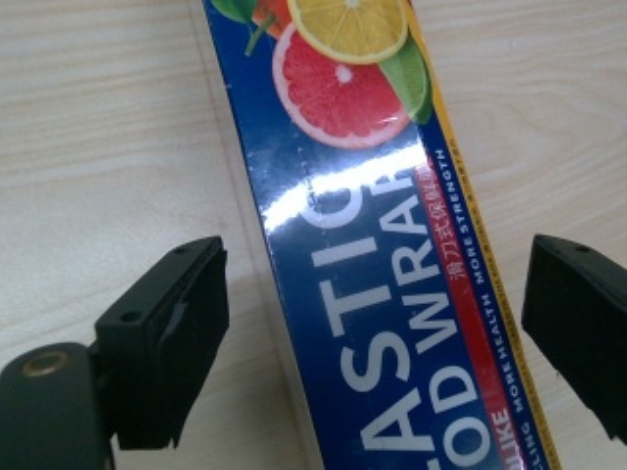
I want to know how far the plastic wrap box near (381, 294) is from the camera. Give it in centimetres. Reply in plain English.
That's 8.6 cm.

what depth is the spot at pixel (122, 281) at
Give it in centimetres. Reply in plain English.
The camera is 12.9 cm from the spot at pixel (122, 281).

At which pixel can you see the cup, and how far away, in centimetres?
I'd need a view that shows the cup, and this one doesn't.

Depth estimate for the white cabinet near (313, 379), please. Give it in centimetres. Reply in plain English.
I don't see any white cabinet in this image.

